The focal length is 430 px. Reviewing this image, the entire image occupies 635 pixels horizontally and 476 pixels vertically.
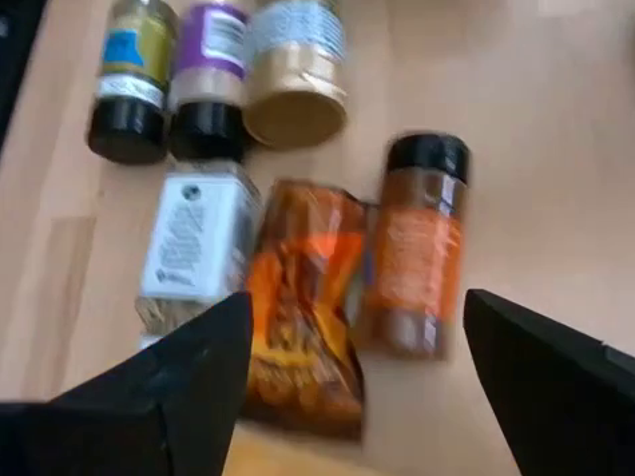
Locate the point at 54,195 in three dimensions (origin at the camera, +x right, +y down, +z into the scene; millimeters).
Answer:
(-179, -29, 293)

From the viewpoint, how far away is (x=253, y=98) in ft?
0.78

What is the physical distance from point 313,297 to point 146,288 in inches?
3.17

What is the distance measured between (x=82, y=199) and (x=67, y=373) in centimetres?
11.1

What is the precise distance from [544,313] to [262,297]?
14.0 centimetres

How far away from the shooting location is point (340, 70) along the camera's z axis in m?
0.25

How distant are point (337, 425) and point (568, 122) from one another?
0.676ft

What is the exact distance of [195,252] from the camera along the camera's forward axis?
0.21m

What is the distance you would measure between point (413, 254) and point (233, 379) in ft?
0.41

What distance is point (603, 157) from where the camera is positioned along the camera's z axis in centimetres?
23.2

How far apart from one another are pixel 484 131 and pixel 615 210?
0.08 metres

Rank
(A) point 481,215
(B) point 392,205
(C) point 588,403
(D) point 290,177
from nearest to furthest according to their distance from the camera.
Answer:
(C) point 588,403, (B) point 392,205, (A) point 481,215, (D) point 290,177

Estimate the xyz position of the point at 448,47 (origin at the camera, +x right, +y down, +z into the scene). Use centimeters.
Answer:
(8.3, -12.1, 27.3)

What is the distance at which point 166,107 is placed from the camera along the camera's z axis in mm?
269

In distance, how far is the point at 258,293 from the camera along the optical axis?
22.1cm

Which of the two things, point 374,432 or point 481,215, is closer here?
point 374,432

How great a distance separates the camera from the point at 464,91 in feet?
0.86

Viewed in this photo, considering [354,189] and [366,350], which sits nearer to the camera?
[366,350]

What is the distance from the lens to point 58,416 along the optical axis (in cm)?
3.7

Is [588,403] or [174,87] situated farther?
[174,87]

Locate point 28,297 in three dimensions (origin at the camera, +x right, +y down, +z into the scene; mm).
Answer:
(-181, 37, 270)

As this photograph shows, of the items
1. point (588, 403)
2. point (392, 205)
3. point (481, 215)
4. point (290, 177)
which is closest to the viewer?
point (588, 403)

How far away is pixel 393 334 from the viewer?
0.19m
